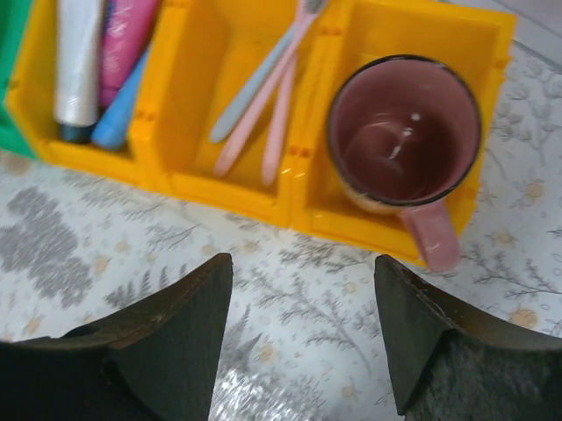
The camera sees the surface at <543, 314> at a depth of thirty centimetres.
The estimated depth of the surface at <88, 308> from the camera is thirty-eight centimetres.
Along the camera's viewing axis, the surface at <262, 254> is thirty-five centimetres out.
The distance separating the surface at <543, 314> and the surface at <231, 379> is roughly twenty-seven centimetres.
